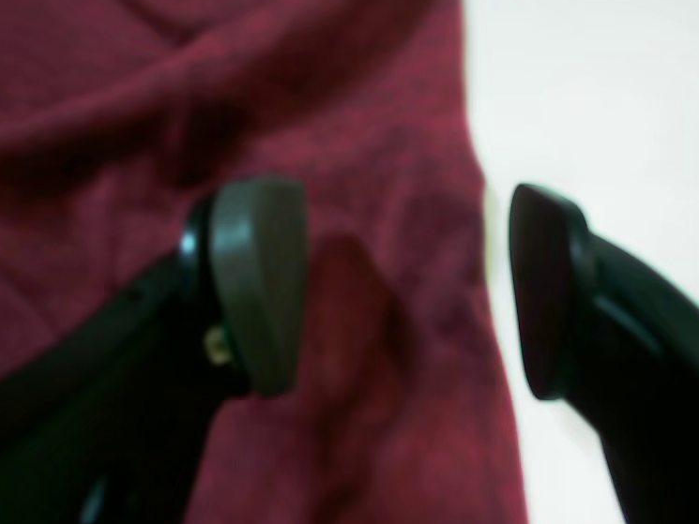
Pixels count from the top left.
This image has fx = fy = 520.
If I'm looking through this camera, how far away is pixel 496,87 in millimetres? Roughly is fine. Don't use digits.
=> one hundred thirty-three millimetres
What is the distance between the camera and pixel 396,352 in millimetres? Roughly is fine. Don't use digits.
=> one hundred thirty-five millimetres
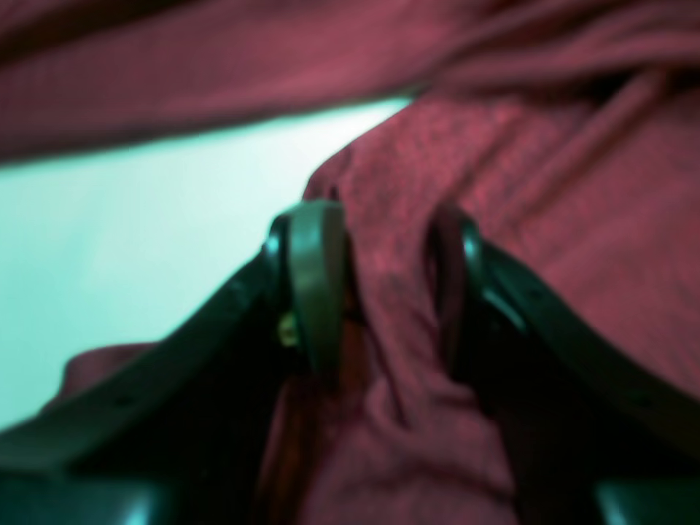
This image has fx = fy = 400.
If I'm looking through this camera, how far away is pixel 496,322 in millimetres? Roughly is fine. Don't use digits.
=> seventy-eight millimetres
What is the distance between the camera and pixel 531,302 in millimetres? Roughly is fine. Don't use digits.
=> seventy-three millimetres
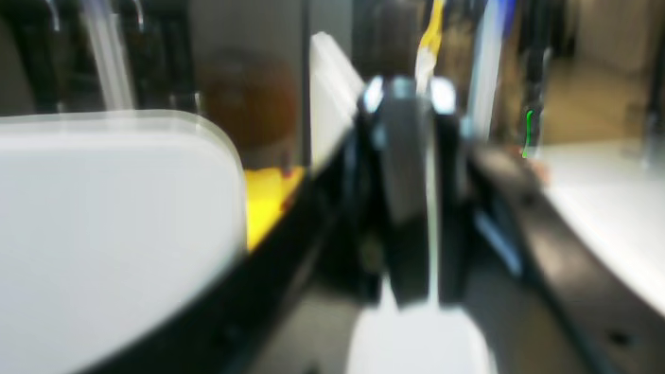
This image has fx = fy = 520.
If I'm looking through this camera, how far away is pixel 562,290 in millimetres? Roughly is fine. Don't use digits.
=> sixty-one millimetres
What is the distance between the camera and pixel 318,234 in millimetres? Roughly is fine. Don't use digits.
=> seventy-nine millimetres
